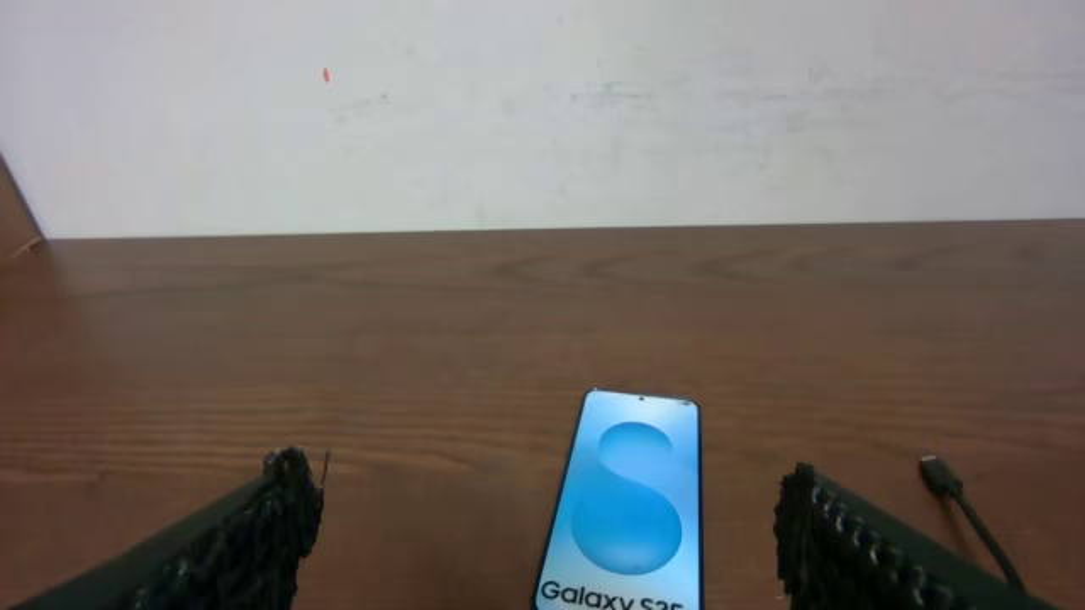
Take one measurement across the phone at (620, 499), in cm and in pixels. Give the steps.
Physical size: about 7.5 cm
Edge pixels: (558, 499), (701, 499)
Apparent size = 701 - 558 = 143 px
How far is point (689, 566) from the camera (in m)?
0.255
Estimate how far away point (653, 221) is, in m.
0.617
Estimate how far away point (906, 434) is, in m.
0.336
